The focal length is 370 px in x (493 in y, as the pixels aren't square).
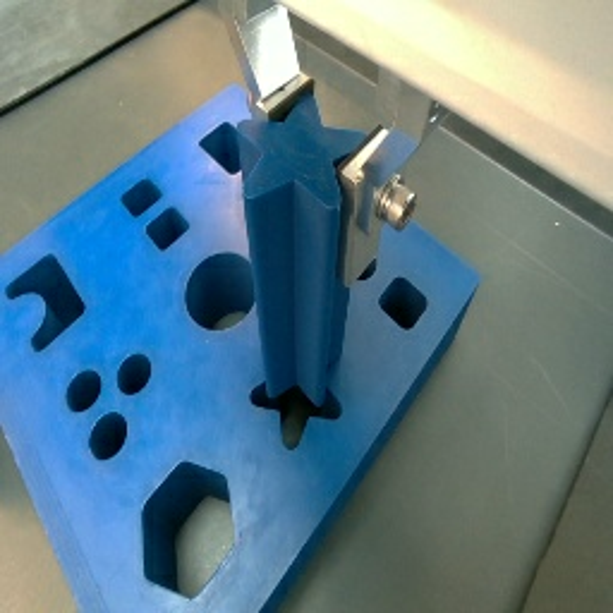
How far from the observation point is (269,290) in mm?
133

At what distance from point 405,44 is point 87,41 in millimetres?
474

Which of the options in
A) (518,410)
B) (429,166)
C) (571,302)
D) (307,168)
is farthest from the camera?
(429,166)

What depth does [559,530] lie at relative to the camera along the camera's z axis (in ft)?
0.645

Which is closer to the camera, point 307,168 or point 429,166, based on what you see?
point 307,168

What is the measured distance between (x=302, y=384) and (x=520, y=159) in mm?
267

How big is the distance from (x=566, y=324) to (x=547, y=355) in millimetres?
27

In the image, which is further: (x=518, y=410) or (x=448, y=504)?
(x=518, y=410)

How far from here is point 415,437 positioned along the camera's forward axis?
0.751 feet

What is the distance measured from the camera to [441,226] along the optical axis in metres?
0.302

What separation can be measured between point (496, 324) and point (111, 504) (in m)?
0.249

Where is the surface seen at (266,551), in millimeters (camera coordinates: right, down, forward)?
(-14, 79, 159)

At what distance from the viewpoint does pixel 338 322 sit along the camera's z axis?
0.555 feet

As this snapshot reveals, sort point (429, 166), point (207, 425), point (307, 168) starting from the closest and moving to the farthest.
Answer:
point (307, 168) < point (207, 425) < point (429, 166)

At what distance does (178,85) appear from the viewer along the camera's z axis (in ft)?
1.317

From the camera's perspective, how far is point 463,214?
30.7 cm

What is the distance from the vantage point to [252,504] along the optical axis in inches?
6.60

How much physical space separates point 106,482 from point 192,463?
40 millimetres

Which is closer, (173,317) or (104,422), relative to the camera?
(104,422)

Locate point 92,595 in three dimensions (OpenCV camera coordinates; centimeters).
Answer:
(-8.6, 9.0, 15.3)

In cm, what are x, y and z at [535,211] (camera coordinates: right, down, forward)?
(19.4, -5.8, 30.5)

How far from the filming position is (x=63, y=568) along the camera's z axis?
0.158 meters

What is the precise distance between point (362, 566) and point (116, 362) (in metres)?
0.156
